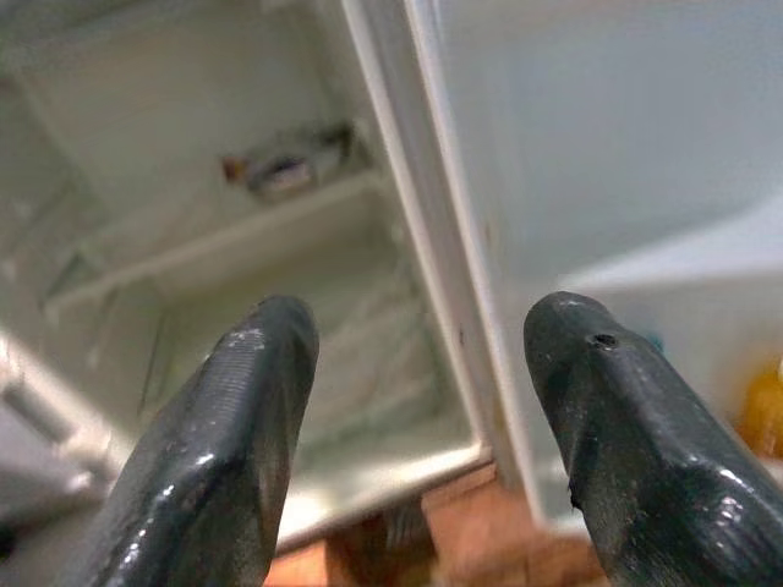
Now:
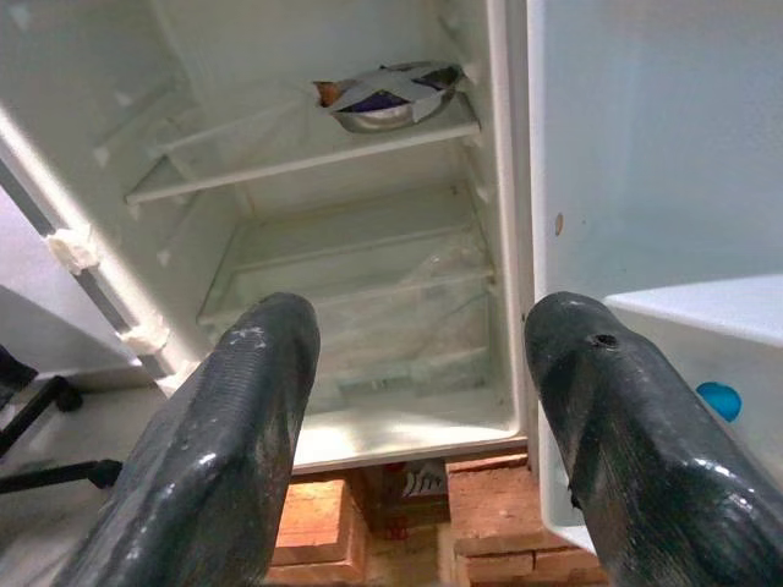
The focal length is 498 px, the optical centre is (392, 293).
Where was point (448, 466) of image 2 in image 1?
[423, 503]
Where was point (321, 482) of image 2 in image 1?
[302, 552]
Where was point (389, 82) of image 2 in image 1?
[289, 147]
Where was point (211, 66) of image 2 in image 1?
[108, 162]
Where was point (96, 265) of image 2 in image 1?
[19, 382]
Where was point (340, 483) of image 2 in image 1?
[322, 548]
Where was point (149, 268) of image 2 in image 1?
[79, 371]
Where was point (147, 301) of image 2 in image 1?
[82, 405]
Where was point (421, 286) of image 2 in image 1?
[359, 330]
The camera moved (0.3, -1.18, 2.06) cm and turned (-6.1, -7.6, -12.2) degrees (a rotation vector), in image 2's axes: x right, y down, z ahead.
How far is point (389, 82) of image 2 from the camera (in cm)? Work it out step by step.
Match in image 1: (289, 147)
Lens distortion: small
Corrected for the turn = (289, 147) rotated by (6.1, 7.6, 12.2) degrees = (393, 78)
Parallax in x = 393 − 389 = 4 px, too small to triangulate
Depth by eye ≈ 53.1 cm
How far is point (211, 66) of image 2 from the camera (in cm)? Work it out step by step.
Match in image 1: (108, 162)
Lens distortion: small
Corrected for the turn = (108, 162) rotated by (6.1, 7.6, 12.2) degrees = (218, 64)
Parallax in x = 218 − 211 = 7 px, too small to triangulate
Depth by eye ≈ 66.5 cm
